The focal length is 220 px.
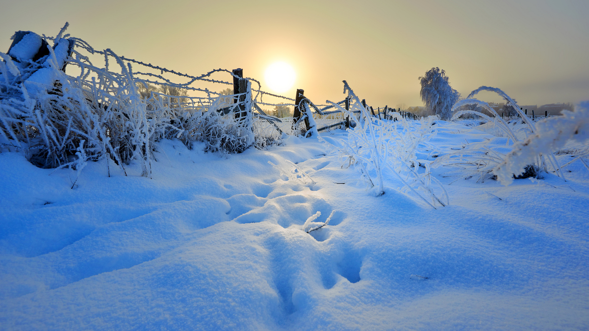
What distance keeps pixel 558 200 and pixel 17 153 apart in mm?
3115

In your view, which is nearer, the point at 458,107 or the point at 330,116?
the point at 458,107

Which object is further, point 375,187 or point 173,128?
point 173,128

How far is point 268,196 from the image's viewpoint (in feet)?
5.57

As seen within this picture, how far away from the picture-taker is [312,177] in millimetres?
2143

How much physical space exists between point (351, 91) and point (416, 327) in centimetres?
116

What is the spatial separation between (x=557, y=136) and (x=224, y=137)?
288 centimetres

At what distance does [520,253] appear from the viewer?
2.69ft

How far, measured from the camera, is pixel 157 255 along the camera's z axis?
95 centimetres

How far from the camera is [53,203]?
1.20 metres

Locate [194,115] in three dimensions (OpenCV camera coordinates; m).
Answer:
(-1.21, -0.60, 2.69)

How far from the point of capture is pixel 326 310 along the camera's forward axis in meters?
0.66

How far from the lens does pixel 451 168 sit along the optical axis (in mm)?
2012

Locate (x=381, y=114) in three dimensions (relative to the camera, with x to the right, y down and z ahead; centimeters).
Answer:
(550, -323, 1409)

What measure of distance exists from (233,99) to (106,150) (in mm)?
2157

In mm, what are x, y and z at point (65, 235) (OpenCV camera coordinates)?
(-1062, 326, 1031)

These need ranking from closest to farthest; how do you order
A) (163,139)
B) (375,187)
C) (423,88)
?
(375,187) → (163,139) → (423,88)

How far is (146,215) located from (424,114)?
41146 mm

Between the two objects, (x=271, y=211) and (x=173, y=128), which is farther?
(x=173, y=128)

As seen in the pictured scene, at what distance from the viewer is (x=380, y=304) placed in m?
0.68

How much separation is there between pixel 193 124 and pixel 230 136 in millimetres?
450

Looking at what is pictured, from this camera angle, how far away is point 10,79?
162cm

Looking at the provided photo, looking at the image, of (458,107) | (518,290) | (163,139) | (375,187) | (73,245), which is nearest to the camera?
(518,290)
